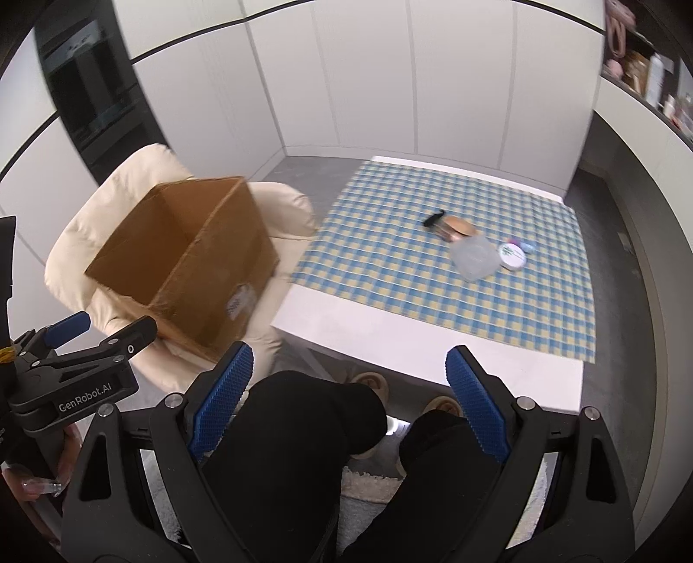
Operator: Is the point at (480, 93) more than 0.5 m from where the picture was taken?
Robot: yes
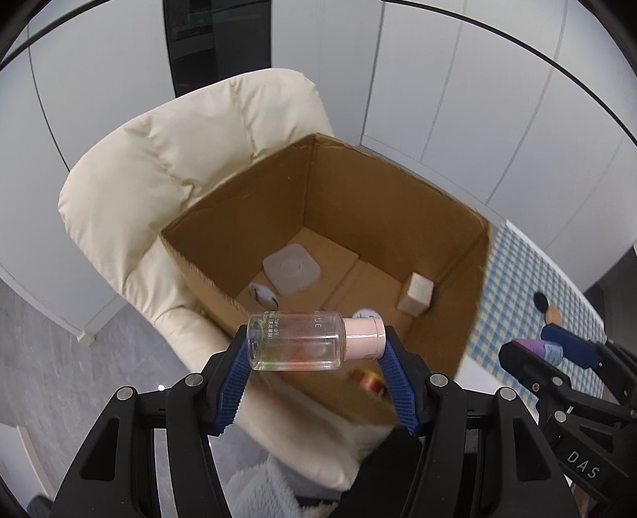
Operator: Is the point at (307, 429) more than 0.5 m from where the picture was taken?
Robot: no
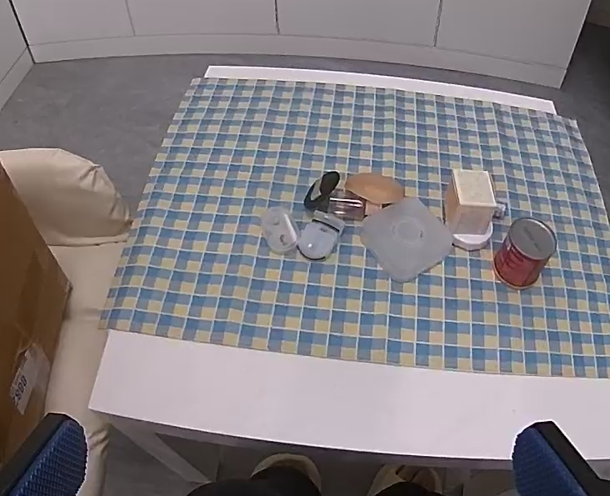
Operator: Is the point at (302, 248) more than 1.2 m from where the picture was taken?
Robot: no
